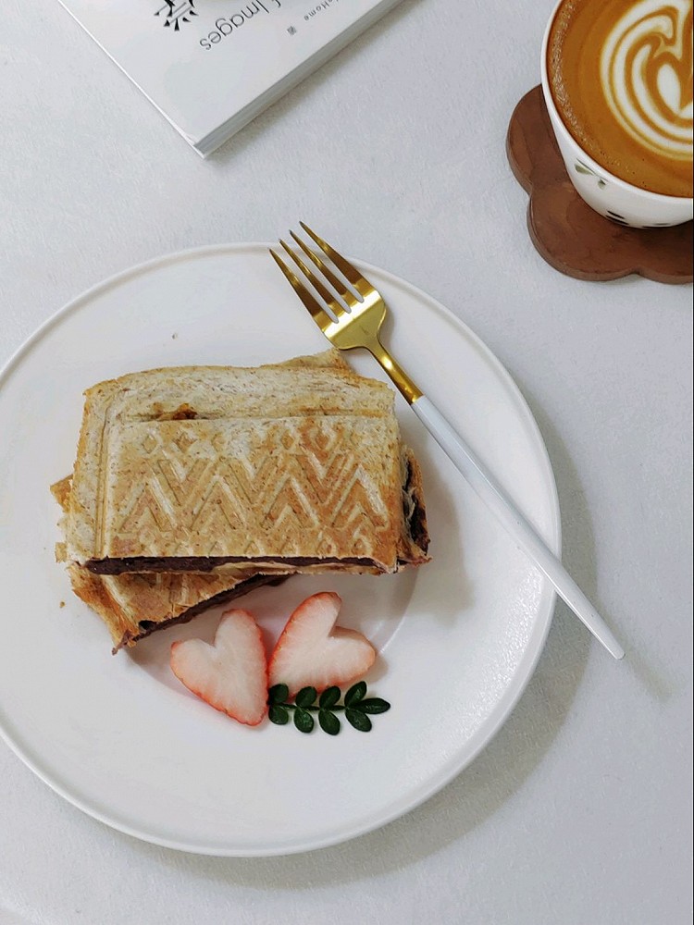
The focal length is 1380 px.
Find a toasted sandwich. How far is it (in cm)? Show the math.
Location: (244, 473)
Opposite edges: (75, 473), (419, 475)
Size in the image = sqrt((419 - 75)^2 + (475 - 473)^2) = 344 px
Actual size ≈ 12.7 cm
Distance = focal length * actual size / size in the image = 1380 * 12.7 / 344 = 50.9 cm
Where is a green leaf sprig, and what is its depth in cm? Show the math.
Location: (325, 708)
Opposite edges: (269, 707), (389, 709)
Size in the image = sqrt((389 - 269)^2 + (709 - 707)^2) = 120 px
Actual size ≈ 4.5 cm
Distance = focal length * actual size / size in the image = 1380 * 4.5 / 120 = 51.8 cm
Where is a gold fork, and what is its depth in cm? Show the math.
Location: (440, 429)
Opposite edges: (292, 233), (622, 655)
Size in the image = sqrt((622 - 292)^2 + (655 - 233)^2) = 536 px
Actual size ≈ 20.8 cm
Distance = focal length * actual size / size in the image = 1380 * 20.8 / 536 = 53.6 cm
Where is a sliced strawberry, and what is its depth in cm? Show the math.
Location: (227, 668)
Opposite edges: (215, 634), (256, 725)
Size in the image = sqrt((256 - 215)^2 + (725 - 634)^2) = 100 px
Actual size ≈ 3.8 cm
Distance = focal length * actual size / size in the image = 1380 * 3.8 / 100 = 52.4 cm
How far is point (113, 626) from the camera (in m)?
0.522
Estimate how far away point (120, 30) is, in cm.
58.1
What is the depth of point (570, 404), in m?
0.557
